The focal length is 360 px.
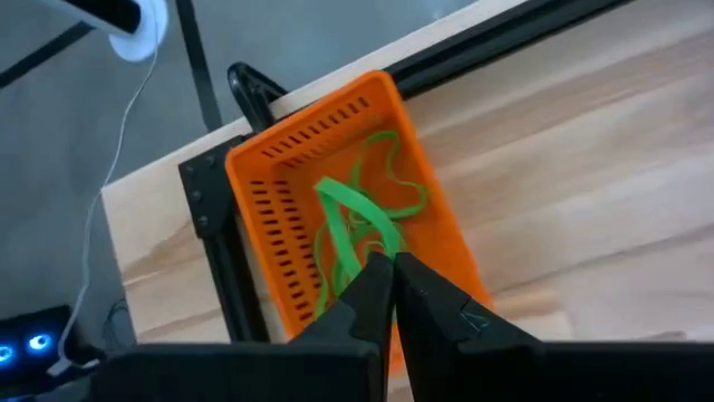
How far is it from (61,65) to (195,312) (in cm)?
180.8

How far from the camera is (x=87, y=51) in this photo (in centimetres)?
147.9

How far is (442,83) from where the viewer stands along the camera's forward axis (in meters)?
0.239

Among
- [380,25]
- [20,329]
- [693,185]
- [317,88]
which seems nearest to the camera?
[693,185]

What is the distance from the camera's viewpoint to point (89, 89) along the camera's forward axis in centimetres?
147.1

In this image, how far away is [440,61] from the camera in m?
0.228

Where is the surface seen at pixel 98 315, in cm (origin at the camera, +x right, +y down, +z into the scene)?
(-104.6, 44.3, 143.1)

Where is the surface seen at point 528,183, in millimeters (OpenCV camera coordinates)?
(104, -13, 224)

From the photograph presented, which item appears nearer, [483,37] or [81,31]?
[483,37]

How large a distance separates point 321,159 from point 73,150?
1.715 metres

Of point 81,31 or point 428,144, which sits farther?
point 81,31

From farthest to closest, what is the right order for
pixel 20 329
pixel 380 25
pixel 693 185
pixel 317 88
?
pixel 20 329
pixel 380 25
pixel 317 88
pixel 693 185

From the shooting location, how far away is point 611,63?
0.211 m

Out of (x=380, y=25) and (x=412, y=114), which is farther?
(x=380, y=25)

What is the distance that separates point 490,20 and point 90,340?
1814mm

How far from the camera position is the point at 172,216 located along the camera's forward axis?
306mm

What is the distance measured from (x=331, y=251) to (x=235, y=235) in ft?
0.261

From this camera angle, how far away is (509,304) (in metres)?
0.226

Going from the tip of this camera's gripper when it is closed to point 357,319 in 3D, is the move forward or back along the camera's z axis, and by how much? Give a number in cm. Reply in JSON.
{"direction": "back", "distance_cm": 4.4}

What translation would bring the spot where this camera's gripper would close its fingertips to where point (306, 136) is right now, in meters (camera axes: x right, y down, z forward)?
(-0.044, -0.062, 0.118)

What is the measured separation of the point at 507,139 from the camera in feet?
0.747

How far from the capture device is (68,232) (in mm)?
1496

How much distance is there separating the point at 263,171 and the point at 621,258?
0.225 metres

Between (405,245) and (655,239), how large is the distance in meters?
0.143

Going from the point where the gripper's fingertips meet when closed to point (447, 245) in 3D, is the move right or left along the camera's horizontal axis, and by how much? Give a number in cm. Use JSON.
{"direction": "right", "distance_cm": 4.7}

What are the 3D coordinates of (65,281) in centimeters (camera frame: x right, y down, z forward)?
(-123.3, 32.3, 149.4)

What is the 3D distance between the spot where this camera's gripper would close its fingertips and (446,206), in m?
0.084
